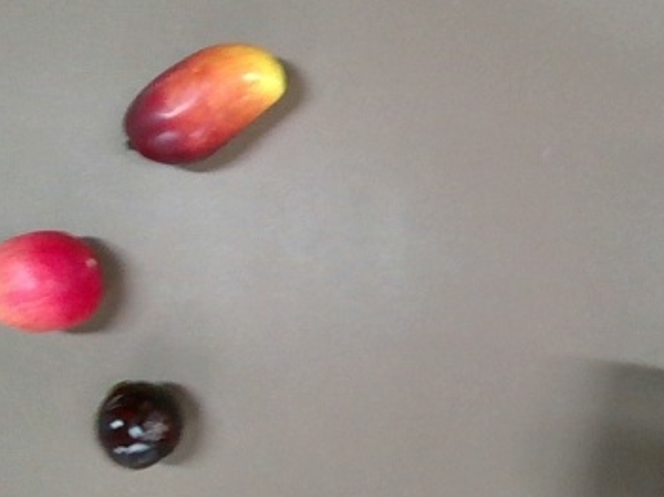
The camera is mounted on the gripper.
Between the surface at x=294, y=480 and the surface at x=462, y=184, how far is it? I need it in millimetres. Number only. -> 251
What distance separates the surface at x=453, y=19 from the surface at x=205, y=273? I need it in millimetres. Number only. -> 263
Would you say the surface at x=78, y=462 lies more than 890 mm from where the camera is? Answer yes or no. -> no
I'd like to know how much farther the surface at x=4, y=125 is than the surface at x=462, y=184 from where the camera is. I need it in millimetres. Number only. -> 92
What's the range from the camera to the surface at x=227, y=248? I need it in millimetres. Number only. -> 565
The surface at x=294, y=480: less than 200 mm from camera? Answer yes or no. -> no
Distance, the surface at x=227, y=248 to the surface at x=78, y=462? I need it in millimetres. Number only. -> 206
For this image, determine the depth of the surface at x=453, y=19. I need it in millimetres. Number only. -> 531
